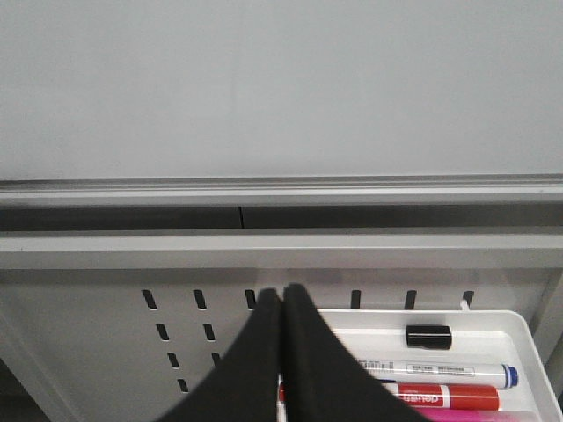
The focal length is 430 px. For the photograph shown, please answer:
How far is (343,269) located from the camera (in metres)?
0.31

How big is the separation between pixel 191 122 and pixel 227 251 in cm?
9.4

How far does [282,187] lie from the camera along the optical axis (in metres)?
0.26

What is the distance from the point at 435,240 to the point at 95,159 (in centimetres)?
21.5

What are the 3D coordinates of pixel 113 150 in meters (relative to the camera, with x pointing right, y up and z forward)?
(-0.098, 0.029, 0.248)

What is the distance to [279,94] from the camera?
8.78 inches

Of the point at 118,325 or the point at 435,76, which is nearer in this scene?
the point at 435,76

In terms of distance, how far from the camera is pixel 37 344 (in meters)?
0.38

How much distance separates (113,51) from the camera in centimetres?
21.3

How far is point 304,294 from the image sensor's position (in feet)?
0.35

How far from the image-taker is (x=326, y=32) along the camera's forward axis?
0.666 ft

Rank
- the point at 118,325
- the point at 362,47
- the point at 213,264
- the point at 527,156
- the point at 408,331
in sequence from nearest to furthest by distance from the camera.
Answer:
the point at 362,47, the point at 527,156, the point at 213,264, the point at 408,331, the point at 118,325

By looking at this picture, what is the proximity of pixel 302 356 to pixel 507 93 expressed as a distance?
19.2cm

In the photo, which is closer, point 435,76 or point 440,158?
point 435,76

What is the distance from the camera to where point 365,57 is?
20.9 centimetres

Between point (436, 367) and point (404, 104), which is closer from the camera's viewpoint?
point (404, 104)

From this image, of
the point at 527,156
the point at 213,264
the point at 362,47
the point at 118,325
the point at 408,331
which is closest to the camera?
the point at 362,47

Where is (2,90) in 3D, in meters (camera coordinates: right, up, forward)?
(-0.148, 0.059, 0.228)

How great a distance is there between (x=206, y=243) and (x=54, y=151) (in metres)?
0.11

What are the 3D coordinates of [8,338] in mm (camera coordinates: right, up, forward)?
(-235, -116, 369)

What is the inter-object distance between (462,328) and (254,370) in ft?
0.98

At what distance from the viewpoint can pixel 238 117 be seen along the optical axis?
23.2cm

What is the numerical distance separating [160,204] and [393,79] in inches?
6.06
